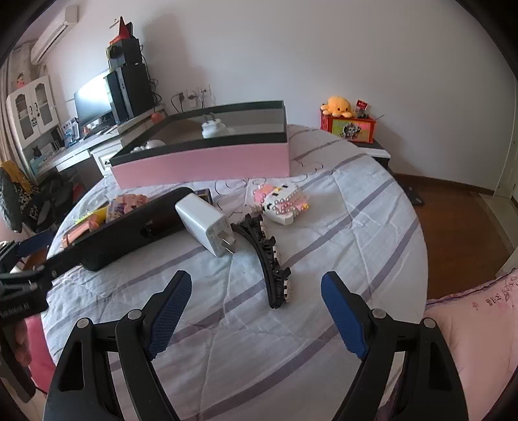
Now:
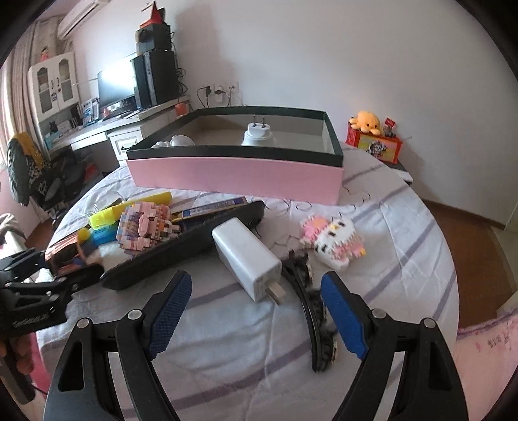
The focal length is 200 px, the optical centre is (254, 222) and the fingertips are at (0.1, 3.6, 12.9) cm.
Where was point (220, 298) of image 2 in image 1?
[189, 258]
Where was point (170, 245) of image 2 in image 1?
[137, 216]
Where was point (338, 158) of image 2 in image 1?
[283, 134]
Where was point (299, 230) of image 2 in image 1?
[252, 198]
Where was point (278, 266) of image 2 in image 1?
[224, 219]
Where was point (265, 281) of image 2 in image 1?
[218, 234]
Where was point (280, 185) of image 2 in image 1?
[238, 167]
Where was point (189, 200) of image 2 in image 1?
[165, 191]
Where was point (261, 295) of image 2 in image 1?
[220, 249]
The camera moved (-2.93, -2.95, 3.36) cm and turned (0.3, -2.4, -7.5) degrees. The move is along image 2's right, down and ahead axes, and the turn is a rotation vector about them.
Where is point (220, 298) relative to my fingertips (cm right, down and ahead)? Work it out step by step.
Same point in image 1: (189, 258)
Lens distortion: small
Corrected for the turn = (189, 258) rotated by (-0.3, 2.4, 7.5) degrees = (194, 250)
Disparity in y = 250 − 298 = -48 px
Pixels from centre = 250 − 222 = 28 px
Depth = (focal length × move down − pixels from centre × move ahead) ÷ disparity = (200 × (-2.95) − 28 × 3.36) ÷ (-48) = (-590 − 94.08) ÷ (-48) = -684.08 ÷ (-48) = 14.3 cm
Right of the camera ≈ -2.6 cm
Down from the camera ≈ 5.7 cm
Offset = (right, down, depth) − fingertips = (-2.6, 5.7, 14.3) − (0.1, 3.6, 12.9) = (-2.7, 2.1, 1.4) cm
Between the fingers? no
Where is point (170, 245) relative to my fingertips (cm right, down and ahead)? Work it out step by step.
Same point in image 1: (137, 216)
Lens distortion: too large to triangulate
Depth by eye ≈ 13.4 cm
Right of the camera ≈ -6.1 cm
Down from the camera ≈ 1.7 cm
Offset = (right, down, depth) − fingertips = (-6.1, 1.7, 13.4) − (0.1, 3.6, 12.9) = (-6.2, -1.9, 0.5) cm
Between the fingers? no
